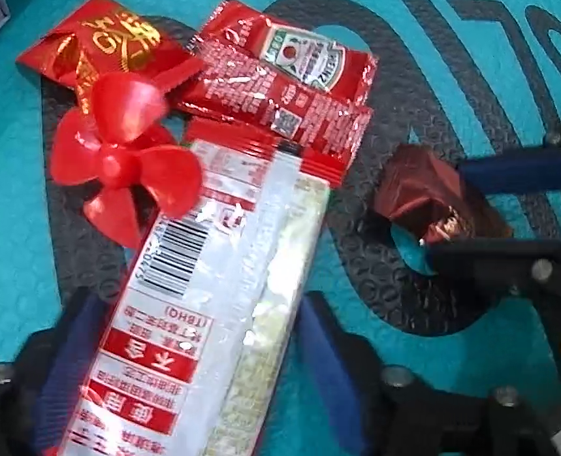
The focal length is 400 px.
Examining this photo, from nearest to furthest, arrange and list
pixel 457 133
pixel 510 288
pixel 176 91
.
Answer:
1. pixel 510 288
2. pixel 176 91
3. pixel 457 133

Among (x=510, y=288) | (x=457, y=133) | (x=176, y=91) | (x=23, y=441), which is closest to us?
(x=23, y=441)

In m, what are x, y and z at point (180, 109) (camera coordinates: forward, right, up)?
(0.145, -0.037, 0.045)

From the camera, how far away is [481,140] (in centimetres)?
17.8

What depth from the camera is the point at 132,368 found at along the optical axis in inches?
4.21

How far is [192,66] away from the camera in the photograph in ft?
0.473

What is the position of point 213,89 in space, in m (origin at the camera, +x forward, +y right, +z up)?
(0.146, -0.025, 0.053)

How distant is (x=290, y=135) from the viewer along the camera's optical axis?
5.86 inches

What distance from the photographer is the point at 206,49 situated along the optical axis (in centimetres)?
14.9

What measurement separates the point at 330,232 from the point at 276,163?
31 mm

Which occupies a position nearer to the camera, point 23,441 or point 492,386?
point 23,441

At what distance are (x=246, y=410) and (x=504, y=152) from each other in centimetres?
13.3

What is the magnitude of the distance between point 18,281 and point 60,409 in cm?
5.6

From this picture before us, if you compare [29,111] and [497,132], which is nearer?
[29,111]

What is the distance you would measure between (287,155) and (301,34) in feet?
0.179

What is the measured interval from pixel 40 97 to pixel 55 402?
122mm

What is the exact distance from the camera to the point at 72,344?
3.42 inches

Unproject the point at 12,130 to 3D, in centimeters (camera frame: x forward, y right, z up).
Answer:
(12.9, -10.4, 3.7)

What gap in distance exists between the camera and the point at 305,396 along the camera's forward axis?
121 millimetres

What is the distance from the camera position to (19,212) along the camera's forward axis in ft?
0.394

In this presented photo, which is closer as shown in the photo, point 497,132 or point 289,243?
point 289,243

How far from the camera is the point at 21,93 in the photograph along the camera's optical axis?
135mm

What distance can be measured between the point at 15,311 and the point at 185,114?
9.6 centimetres
